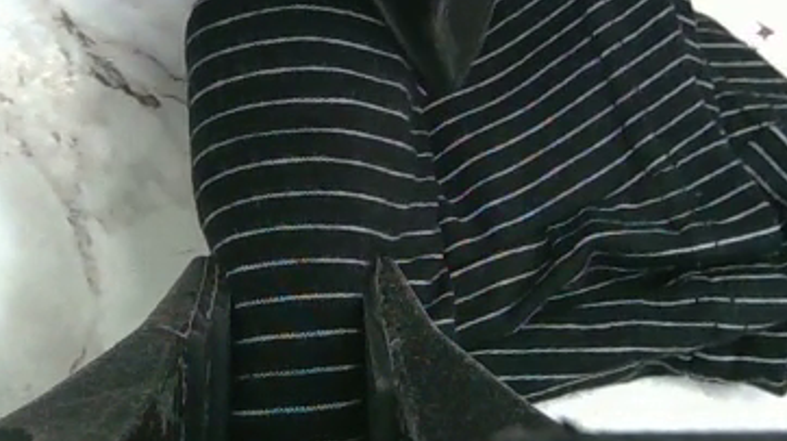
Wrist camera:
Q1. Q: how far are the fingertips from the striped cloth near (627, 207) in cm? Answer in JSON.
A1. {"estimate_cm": 6.5}

